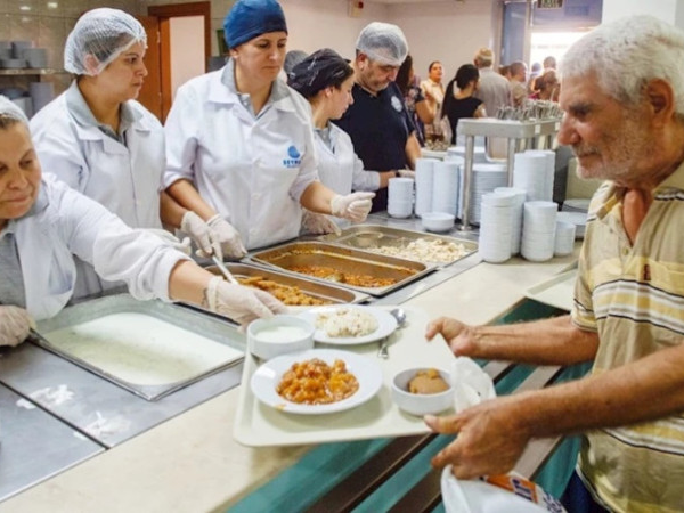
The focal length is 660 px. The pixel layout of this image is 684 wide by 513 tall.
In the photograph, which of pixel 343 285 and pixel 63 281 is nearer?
pixel 63 281

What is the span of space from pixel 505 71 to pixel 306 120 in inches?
271

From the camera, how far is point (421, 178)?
2.92 metres

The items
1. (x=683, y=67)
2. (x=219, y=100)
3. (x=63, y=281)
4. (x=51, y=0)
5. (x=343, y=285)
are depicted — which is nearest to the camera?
(x=683, y=67)

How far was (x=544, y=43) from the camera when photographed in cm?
1119

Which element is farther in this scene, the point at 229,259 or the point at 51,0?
the point at 51,0

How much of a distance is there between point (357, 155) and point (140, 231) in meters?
2.02

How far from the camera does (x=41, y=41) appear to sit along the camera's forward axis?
6848 millimetres

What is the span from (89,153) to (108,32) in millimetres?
379

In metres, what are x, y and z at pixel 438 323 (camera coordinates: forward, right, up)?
(1.52, 0.22, -0.15)

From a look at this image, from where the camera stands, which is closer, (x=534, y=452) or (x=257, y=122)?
(x=534, y=452)

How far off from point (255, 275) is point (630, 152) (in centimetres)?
133

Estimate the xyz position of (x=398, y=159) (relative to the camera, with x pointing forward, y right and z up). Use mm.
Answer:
(3621, 312, 539)

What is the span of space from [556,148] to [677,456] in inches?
90.9

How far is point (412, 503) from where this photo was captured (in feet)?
5.10

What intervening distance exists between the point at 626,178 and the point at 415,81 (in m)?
6.71

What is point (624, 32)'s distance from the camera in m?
1.09

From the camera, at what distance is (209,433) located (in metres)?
1.15

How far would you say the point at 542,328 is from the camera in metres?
1.48

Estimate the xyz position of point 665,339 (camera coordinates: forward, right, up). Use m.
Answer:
(1.17, 0.58, -0.15)

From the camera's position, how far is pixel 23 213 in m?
1.51

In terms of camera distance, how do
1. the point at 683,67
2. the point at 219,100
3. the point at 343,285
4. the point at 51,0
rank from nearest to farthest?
the point at 683,67 < the point at 343,285 < the point at 219,100 < the point at 51,0

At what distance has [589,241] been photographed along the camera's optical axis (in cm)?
137
